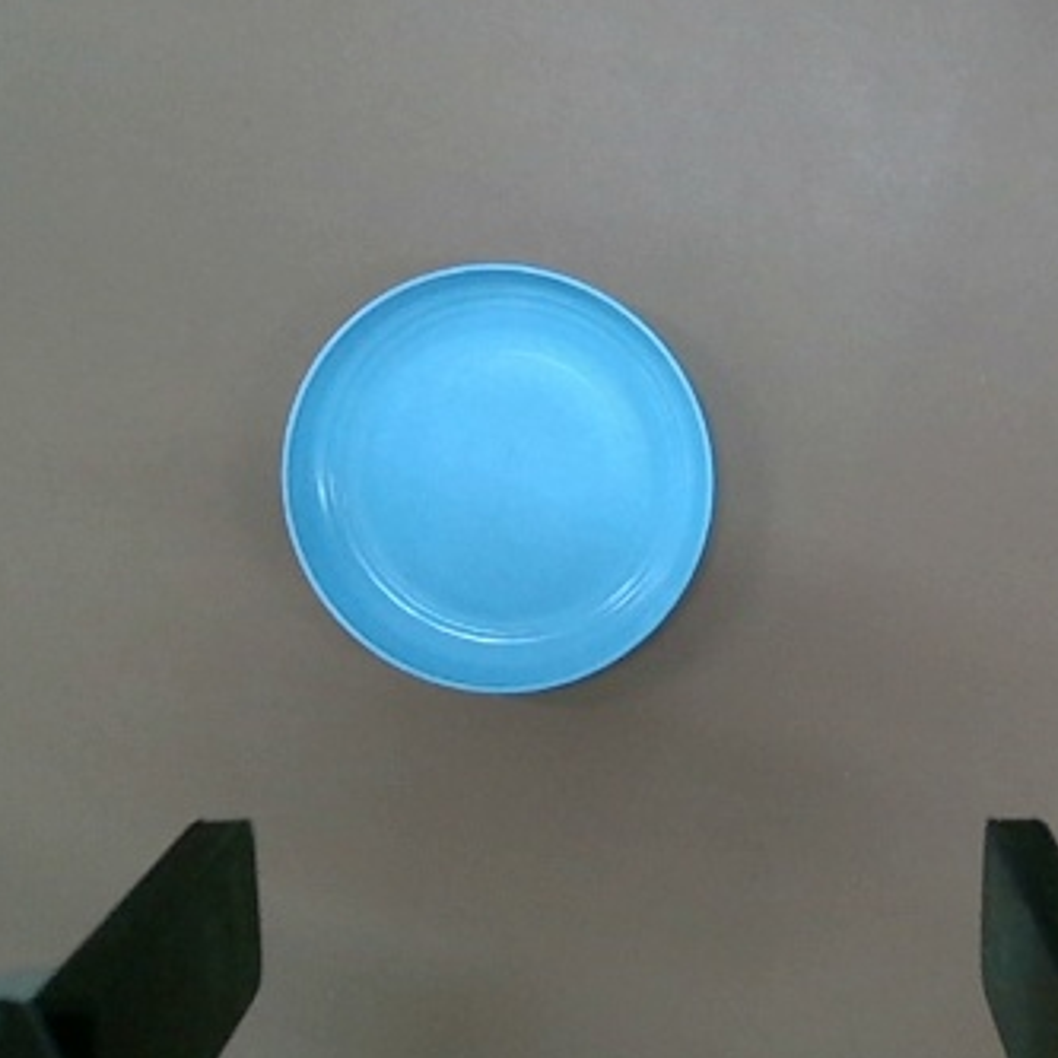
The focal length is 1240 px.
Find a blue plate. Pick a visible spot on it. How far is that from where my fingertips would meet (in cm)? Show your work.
Where the fingertips would meet: at (625, 845), depth ≈ 16.4 cm
Blue plate: at (503, 478), depth ≈ 58.3 cm
Forward = object depth − fingertip depth = 58.3 − 16.4 = 41.9 cm
Right of the fingertips ≈ -8.4 cm
Down from the fingertips ≈ -1.6 cm
Total distance = √(forward² + right² + down²) = √(41.9² + (-8.4)² + (-1.6)²) = 42.8 cm
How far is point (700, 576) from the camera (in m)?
0.59
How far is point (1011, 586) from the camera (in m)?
0.59
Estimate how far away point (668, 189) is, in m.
0.57
